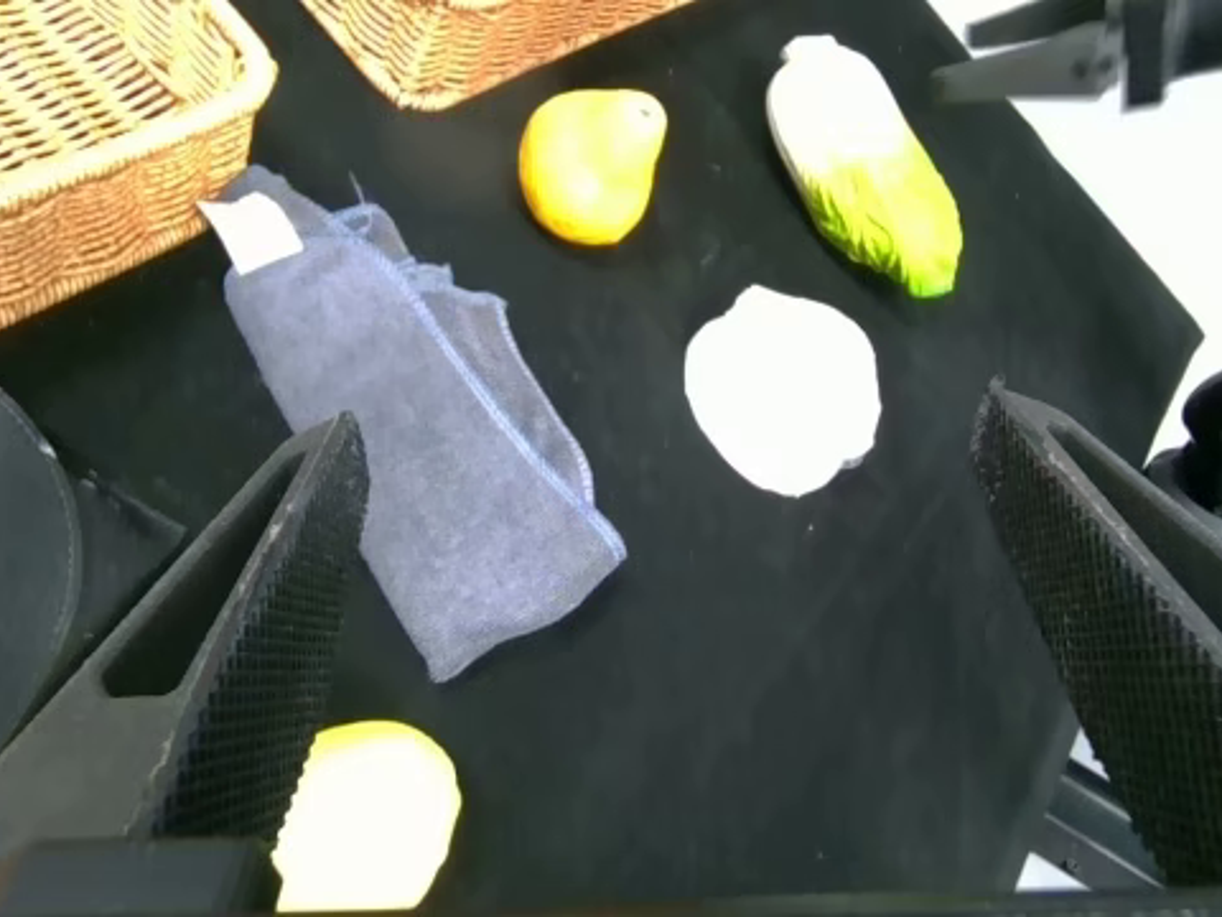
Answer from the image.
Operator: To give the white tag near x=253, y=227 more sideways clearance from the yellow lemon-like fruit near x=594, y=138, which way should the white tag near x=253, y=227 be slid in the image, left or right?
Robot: left
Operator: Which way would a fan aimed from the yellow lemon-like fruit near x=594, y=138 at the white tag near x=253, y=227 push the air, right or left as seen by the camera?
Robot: left
